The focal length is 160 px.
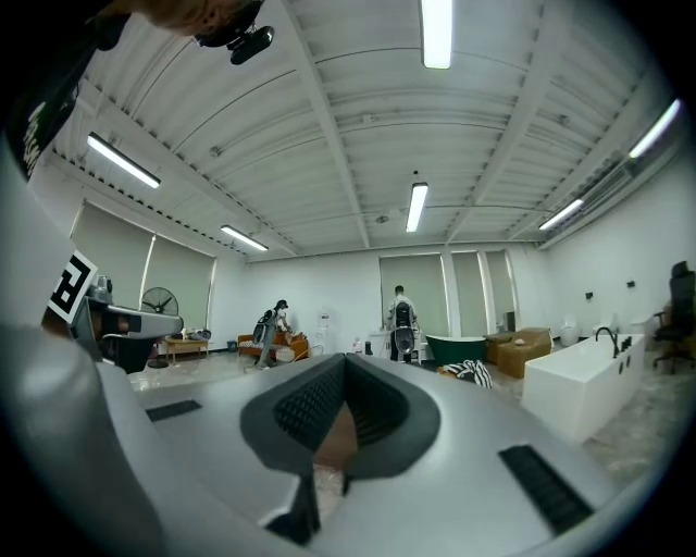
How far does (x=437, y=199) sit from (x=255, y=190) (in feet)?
9.264

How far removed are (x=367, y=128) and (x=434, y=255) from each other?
10.593 feet

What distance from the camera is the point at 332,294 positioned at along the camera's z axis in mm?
3933

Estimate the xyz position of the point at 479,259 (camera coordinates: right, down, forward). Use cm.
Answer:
(318.7, -37.7, 339.4)

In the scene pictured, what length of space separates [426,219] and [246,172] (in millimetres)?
3060

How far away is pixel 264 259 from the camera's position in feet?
14.569

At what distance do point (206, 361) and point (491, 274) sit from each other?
6.695 metres

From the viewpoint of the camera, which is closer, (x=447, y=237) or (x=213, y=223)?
(x=213, y=223)

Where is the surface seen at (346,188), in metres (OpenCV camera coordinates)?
(-0.035, -1.086, 1.925)

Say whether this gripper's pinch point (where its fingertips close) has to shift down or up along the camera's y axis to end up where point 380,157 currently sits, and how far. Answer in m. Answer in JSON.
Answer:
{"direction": "up", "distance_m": 1.410}

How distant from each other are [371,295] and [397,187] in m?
2.372

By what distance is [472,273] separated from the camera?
3370 millimetres

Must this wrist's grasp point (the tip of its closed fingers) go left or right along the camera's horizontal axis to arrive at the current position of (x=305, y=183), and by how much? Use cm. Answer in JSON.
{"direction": "left", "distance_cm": 59.7}

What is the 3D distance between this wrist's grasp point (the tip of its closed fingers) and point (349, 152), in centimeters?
204.6

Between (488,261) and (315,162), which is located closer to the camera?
(315,162)

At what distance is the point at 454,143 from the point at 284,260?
4.449 m

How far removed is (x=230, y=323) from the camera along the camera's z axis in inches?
151.24

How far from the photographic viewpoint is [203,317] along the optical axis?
3313 mm

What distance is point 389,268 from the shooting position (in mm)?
3861

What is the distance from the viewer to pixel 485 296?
3.179 m

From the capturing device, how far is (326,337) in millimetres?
3387

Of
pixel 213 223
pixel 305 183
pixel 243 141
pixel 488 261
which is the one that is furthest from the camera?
pixel 488 261

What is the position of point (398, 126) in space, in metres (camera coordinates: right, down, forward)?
(0.483, -1.448, 1.239)

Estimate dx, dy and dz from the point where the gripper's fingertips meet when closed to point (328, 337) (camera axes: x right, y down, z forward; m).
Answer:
(-0.436, 1.335, 3.349)

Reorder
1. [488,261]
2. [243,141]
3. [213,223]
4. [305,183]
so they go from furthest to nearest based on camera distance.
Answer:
[488,261], [213,223], [305,183], [243,141]

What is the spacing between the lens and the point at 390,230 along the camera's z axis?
131.88 inches

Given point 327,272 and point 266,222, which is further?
point 327,272
